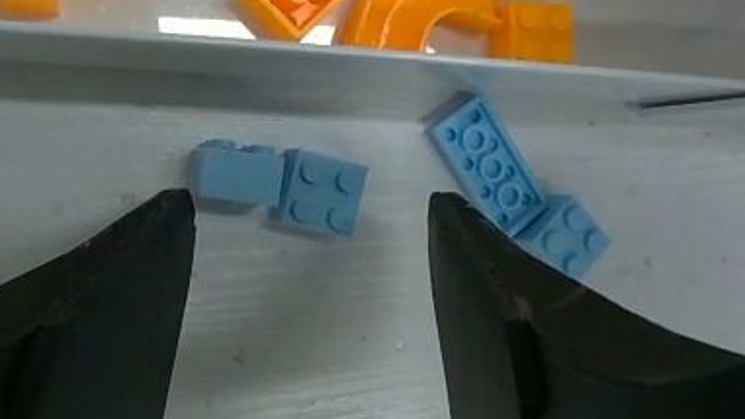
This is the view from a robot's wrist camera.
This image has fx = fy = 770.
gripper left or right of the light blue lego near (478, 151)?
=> Left.
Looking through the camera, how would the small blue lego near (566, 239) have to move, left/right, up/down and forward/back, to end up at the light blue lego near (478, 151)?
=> 21 millimetres left / 21 millimetres up / 2 millimetres back.
